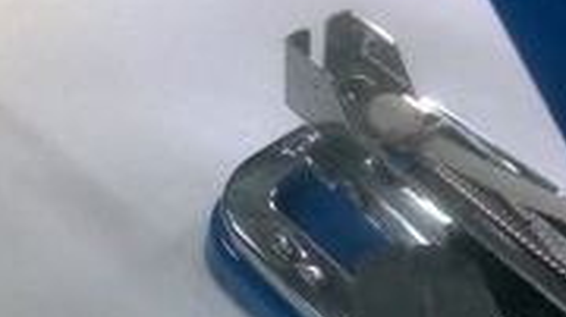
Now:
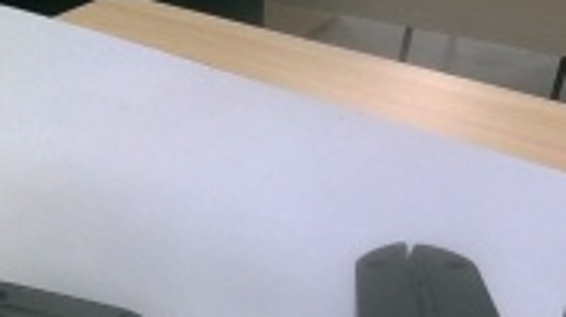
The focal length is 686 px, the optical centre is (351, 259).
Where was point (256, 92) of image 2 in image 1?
out of view
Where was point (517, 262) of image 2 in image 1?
out of view
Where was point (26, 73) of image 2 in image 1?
out of view
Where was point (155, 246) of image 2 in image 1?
out of view
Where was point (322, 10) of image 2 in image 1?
out of view
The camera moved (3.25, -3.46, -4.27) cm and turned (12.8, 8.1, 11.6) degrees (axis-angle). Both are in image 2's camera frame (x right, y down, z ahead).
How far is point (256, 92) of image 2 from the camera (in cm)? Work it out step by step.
Same point in image 1: out of view, so can't triangulate
Depth ≈ 35.0 cm
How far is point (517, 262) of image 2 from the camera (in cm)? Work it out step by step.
Same point in image 1: out of view, so can't triangulate
Depth ≈ 24.8 cm
